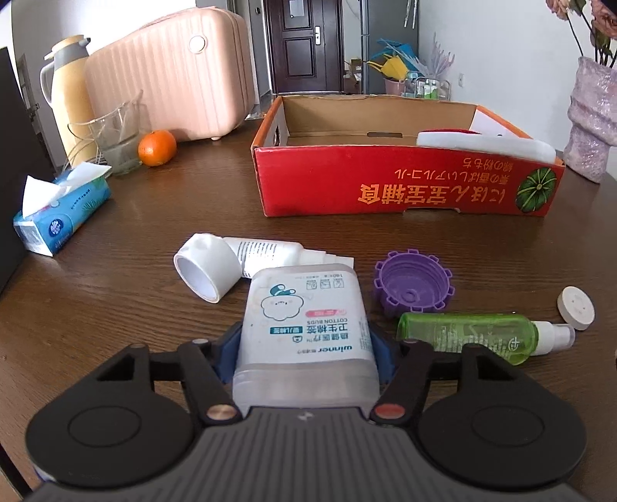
### If the white tape roll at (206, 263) were shoved to the left across the picture, would it head toward the edge or the middle?
The edge

### Suppose the picture is rotated 270 degrees clockwise. Is the white tape roll then in the top or bottom half?
Bottom

